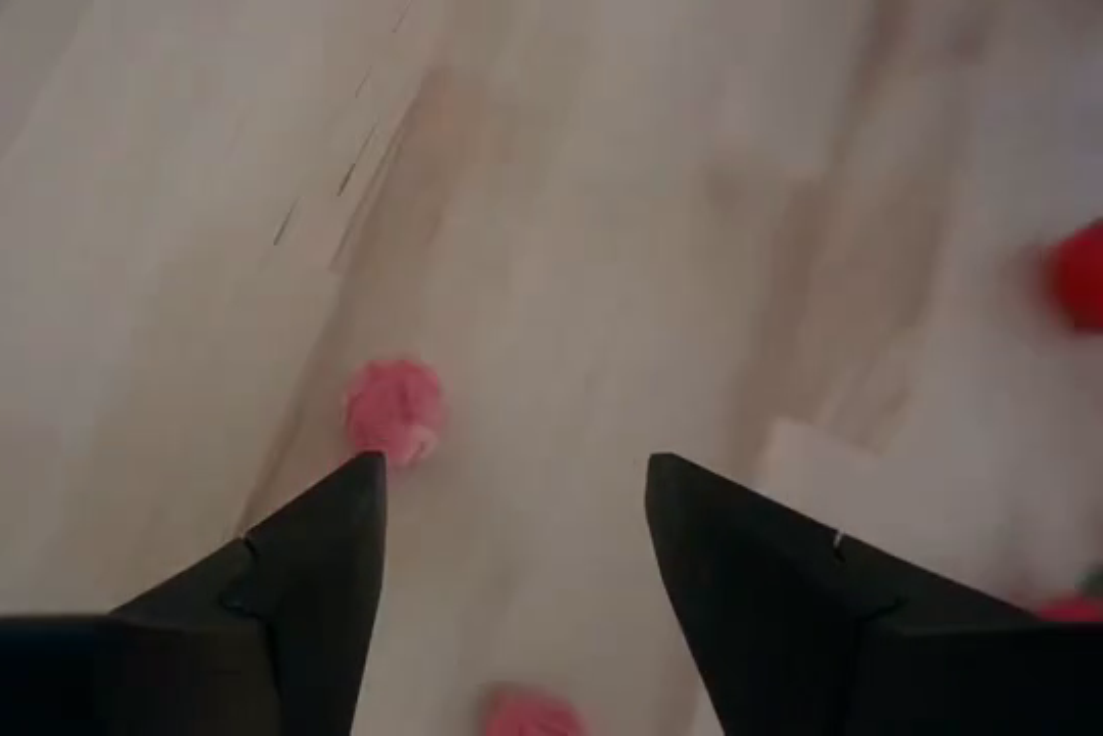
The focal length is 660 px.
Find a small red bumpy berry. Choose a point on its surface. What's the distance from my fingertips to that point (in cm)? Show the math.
Where the fingertips would meet: at (519, 490), depth ≈ 11.0 cm
Small red bumpy berry: at (1077, 268), depth ≈ 22.5 cm
Forward = object depth - fingertip depth = 22.5 - 11.0 = 11.5 cm
Right of the fingertips ≈ 20.3 cm
Down from the fingertips ≈ -5.5 cm
Distance = √(forward² + right² + down²) = √(11.5² + 20.3² + (-5.5)²) = 24.0 cm
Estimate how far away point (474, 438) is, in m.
0.189
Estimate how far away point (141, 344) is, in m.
0.174
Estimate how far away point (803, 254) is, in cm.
22.1
